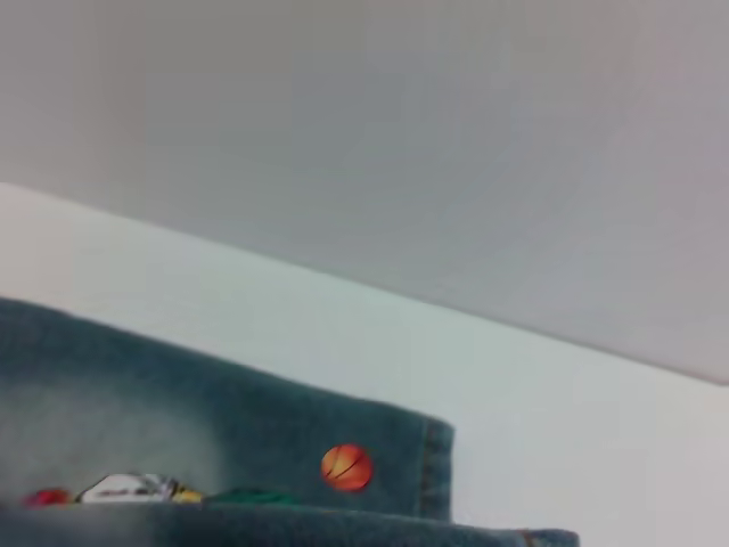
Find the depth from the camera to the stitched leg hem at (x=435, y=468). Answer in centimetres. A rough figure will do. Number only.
38
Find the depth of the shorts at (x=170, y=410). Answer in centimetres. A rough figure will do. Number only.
38
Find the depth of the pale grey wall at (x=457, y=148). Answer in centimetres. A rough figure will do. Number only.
41
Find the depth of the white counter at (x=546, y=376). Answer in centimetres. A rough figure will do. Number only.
46
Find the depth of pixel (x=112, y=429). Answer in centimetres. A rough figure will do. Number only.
36
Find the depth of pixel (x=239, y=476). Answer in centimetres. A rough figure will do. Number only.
36
